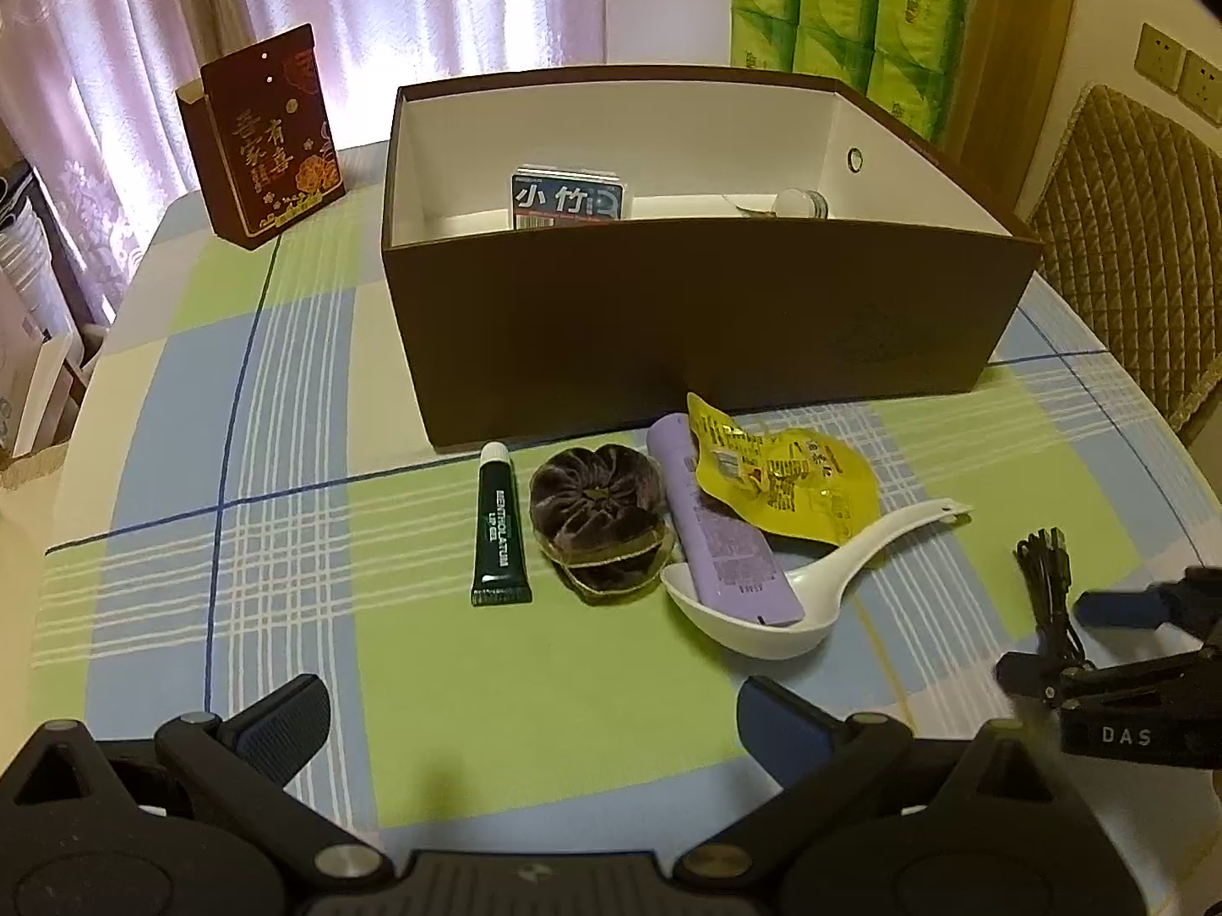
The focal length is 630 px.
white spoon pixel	<826, 593>
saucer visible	N.
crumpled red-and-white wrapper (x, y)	Not in view.
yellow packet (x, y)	<782, 481>
